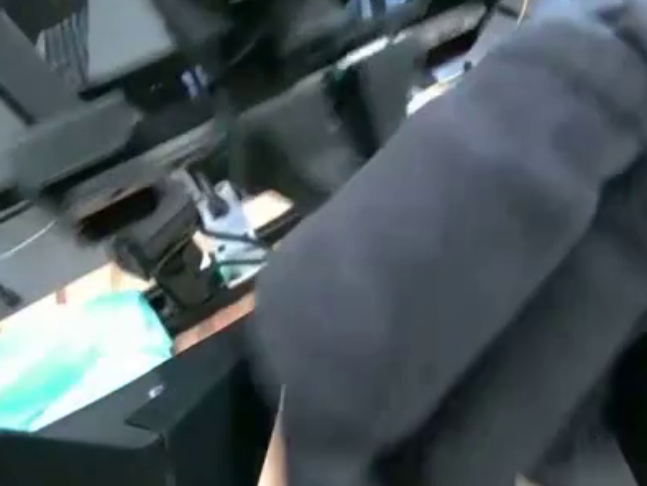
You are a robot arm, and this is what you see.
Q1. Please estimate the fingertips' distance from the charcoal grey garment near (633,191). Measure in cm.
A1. 5

